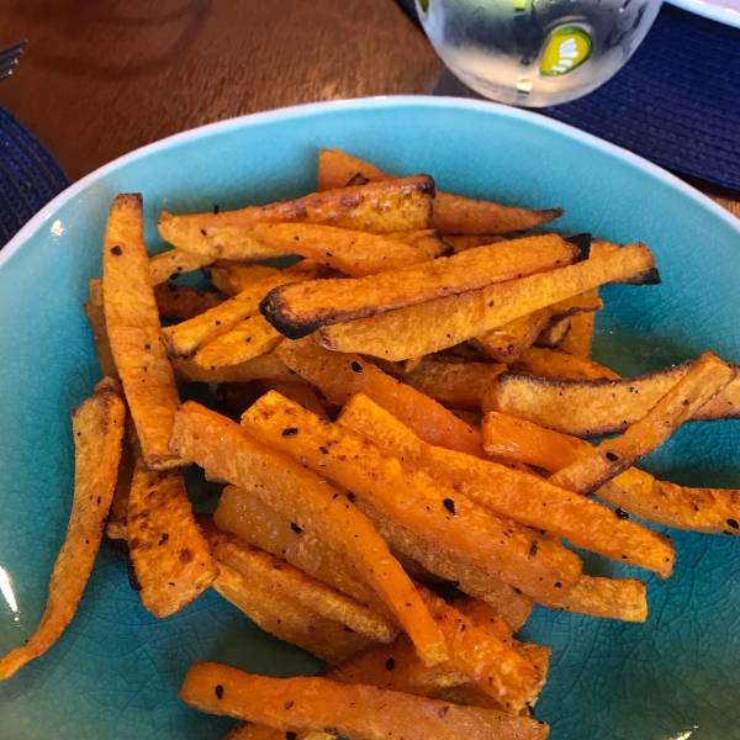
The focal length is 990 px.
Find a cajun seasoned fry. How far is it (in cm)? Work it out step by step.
Position in the image: (415, 498)
Edge pixels: (252, 407), (572, 582)
Size in pixels = sqrt((572 - 252)^2 + (582 - 407)^2) = 365 px
True size ≈ 9.0 cm
Distance from the camera = focal length * true size / size in pixels = 990 * 9.0 / 365 = 24.4 cm
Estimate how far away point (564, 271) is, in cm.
26.8
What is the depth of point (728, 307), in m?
0.31
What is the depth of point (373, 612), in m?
0.25
